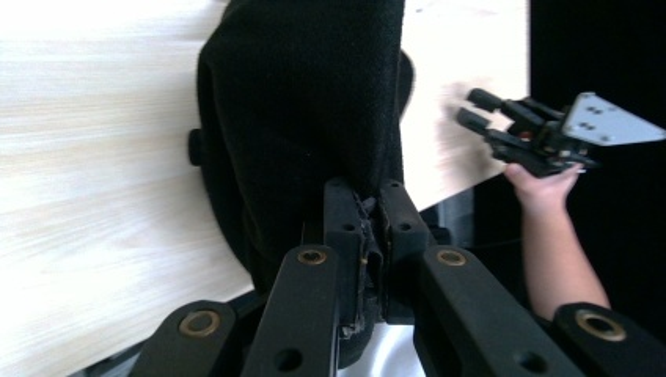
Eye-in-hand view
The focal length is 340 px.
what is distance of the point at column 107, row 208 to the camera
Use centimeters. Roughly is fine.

21

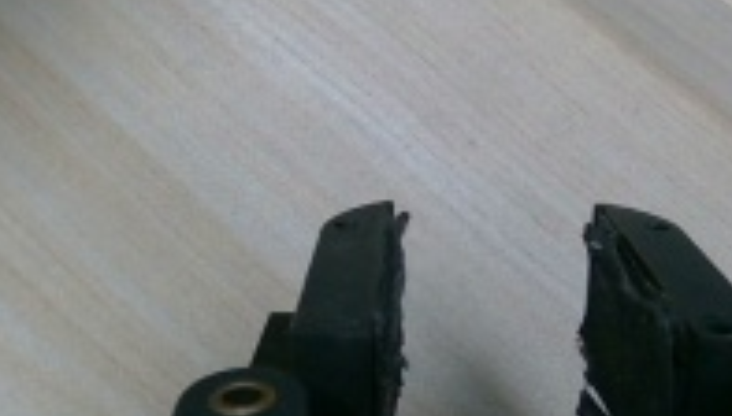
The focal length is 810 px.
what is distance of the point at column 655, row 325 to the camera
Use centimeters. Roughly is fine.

8

